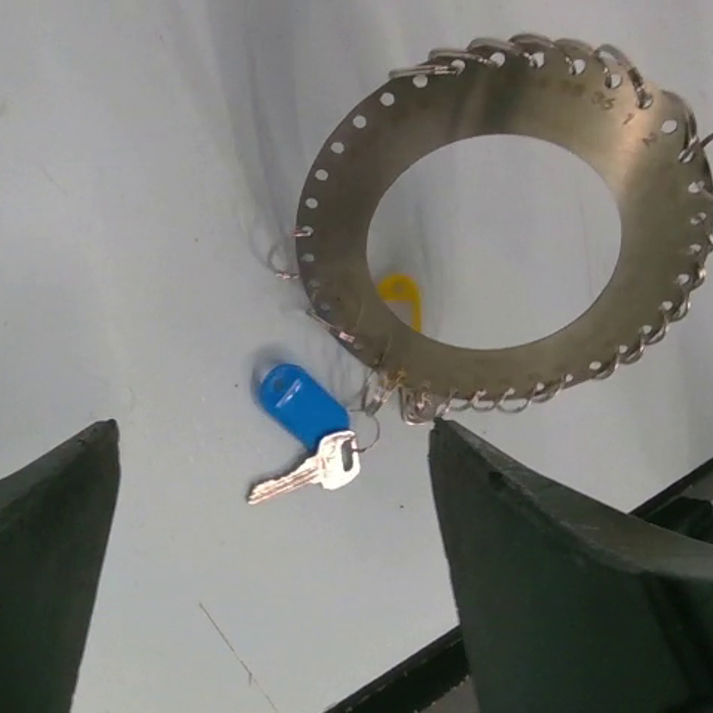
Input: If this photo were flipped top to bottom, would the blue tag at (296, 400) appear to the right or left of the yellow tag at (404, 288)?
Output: Left.
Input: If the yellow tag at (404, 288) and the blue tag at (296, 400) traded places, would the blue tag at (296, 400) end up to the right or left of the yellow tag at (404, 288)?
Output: Right.
